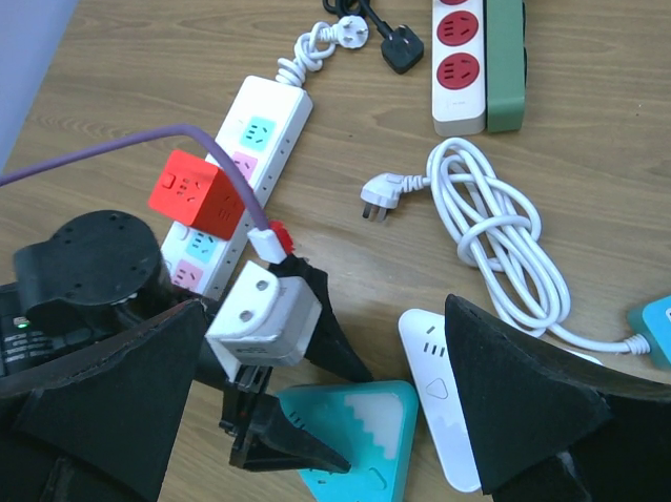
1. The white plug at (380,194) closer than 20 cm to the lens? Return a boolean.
False
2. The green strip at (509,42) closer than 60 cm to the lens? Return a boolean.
True
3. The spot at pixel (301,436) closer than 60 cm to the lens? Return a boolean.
True
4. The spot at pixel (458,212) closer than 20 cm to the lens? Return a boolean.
False
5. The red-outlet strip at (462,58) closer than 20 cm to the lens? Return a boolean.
False
